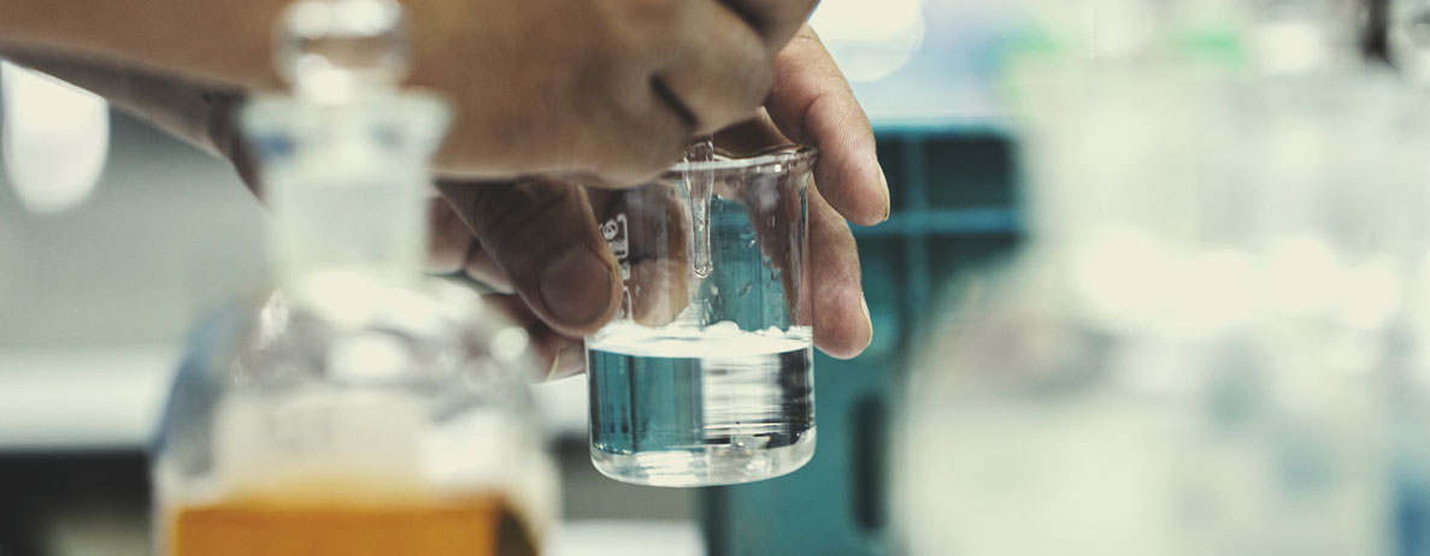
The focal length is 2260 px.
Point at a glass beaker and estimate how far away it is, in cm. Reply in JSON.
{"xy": [706, 325], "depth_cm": 47.3}
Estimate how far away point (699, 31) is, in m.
0.440
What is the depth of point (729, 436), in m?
0.472
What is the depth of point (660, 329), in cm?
47.7
